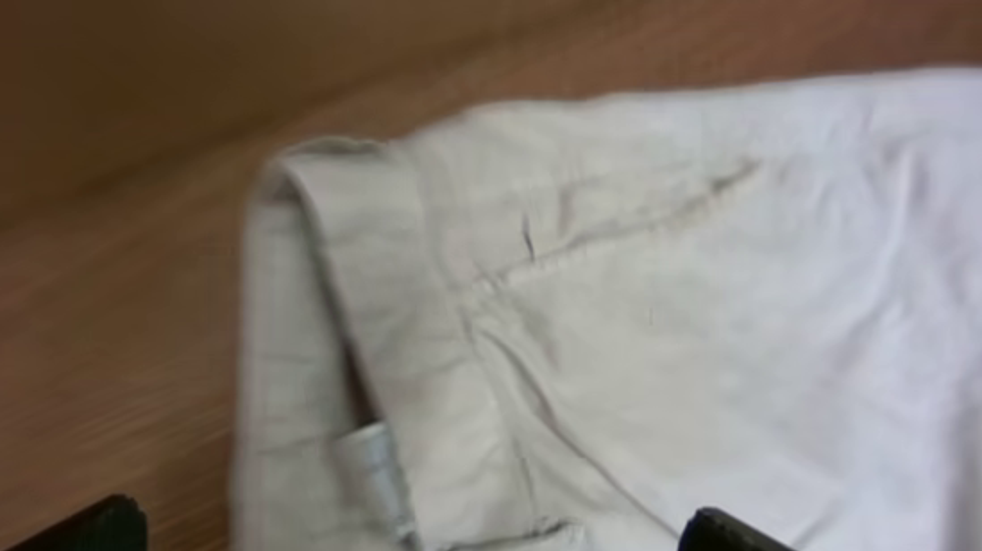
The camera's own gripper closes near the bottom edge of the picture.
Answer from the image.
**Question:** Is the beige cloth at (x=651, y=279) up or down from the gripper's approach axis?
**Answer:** Move the gripper down.

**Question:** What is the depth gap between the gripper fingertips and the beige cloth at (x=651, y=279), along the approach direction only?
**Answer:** Close to 17.0 cm.

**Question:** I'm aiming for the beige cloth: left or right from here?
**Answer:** Going by the photo, right.

